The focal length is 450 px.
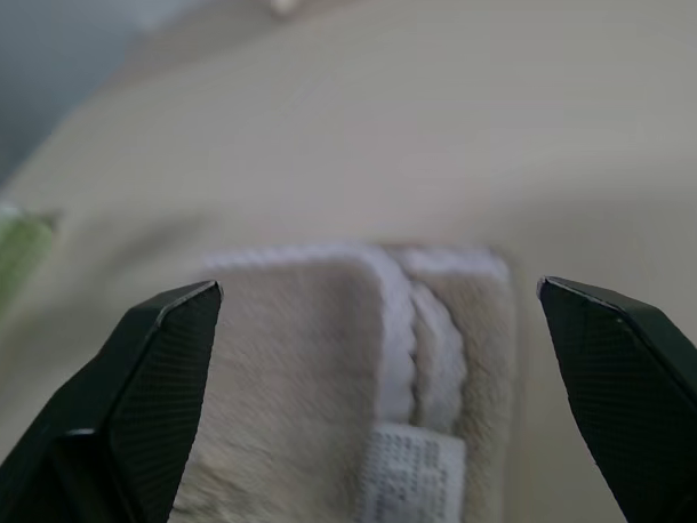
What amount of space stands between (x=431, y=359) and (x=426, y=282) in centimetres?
3.3

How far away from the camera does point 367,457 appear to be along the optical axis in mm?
150

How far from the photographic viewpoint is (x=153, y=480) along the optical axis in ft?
0.213

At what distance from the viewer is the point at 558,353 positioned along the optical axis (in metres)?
0.094

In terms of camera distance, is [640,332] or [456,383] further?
[456,383]

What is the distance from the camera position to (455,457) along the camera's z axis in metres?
0.138

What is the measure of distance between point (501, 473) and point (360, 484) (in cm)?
4.5

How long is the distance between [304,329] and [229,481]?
0.213 feet

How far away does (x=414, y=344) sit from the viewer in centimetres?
16.6

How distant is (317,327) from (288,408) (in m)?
0.035

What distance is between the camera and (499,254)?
0.173 metres

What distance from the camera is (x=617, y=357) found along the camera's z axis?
0.073 metres

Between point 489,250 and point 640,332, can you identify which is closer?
point 640,332

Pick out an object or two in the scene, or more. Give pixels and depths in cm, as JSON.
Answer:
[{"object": "small white label", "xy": [409, 479], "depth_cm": 14.1}]

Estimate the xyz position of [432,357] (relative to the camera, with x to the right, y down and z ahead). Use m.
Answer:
(0.030, 0.034, 0.160)

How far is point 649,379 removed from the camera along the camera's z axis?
6.6cm

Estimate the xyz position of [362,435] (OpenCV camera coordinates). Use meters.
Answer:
(0.005, 0.060, 0.155)
